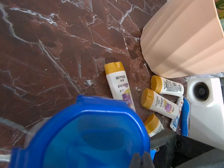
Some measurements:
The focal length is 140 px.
pixel [192, 98]/the flower pot @ [184, 35] farther from lens ... the flower pot @ [184, 35]
pixel [159, 91]/pixel [6, 87] farther from lens ... pixel [159, 91]
estimated depth of pixel [22, 151] ... 81 millimetres
pixel [153, 104] distance from lens ... 294 millimetres
far object pixel [195, 142] vs pixel [35, 148] ... pixel [195, 142]
